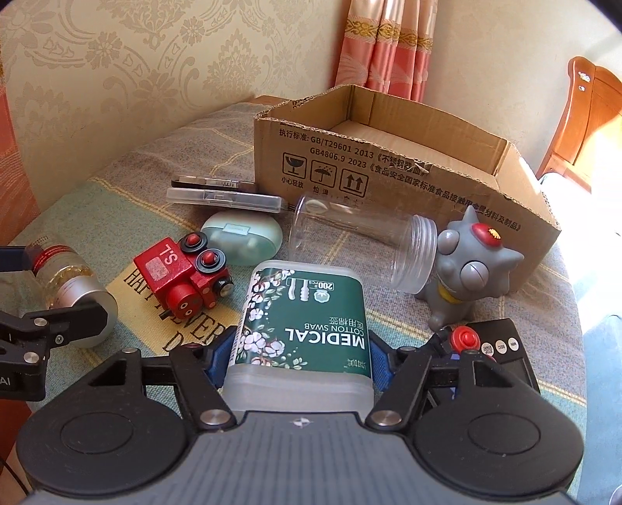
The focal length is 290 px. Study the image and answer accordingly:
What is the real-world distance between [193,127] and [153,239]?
8.99 inches

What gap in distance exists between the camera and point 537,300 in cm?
20.6

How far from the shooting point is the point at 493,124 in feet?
3.432

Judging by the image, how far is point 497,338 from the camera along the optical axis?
167mm

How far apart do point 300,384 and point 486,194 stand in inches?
6.63

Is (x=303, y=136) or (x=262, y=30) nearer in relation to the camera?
(x=303, y=136)

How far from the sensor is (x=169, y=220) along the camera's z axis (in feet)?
0.764

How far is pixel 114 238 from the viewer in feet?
0.698

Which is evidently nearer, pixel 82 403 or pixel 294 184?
pixel 82 403

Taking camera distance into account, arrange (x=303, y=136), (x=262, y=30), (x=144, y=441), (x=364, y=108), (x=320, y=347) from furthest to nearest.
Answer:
(x=262, y=30) → (x=364, y=108) → (x=303, y=136) → (x=320, y=347) → (x=144, y=441)

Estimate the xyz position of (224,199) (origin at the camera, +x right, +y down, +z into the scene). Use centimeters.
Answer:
(-5.4, -4.8, 19.9)

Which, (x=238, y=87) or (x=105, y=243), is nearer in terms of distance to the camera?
(x=105, y=243)

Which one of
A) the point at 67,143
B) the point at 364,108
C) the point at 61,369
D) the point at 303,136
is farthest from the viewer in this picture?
the point at 364,108

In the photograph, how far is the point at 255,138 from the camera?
0.220 m

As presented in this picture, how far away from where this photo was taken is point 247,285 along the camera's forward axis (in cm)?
19.3

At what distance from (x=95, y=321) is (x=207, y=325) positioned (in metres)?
0.069

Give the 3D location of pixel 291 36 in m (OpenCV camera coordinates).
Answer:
(-0.020, -0.522, 0.503)

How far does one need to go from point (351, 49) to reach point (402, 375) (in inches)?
36.65

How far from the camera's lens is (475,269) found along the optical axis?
5.58 inches

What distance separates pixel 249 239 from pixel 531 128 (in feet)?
4.997

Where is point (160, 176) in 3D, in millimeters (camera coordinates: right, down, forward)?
(-151, -97, 278)

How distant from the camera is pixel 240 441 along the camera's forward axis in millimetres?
49

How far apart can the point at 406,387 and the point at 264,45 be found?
2.014ft
